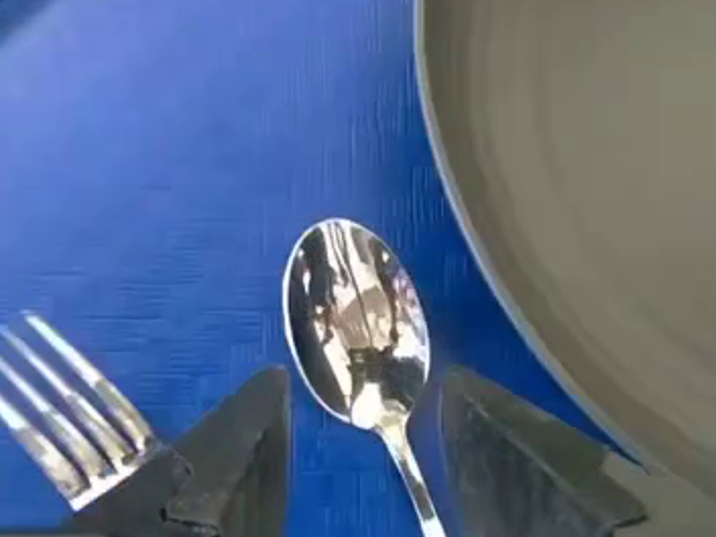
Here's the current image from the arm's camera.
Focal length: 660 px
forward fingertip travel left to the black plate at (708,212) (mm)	95
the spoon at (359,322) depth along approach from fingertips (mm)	65
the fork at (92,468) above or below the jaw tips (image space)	below
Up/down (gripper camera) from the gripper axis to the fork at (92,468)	down
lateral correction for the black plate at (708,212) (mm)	right by 110
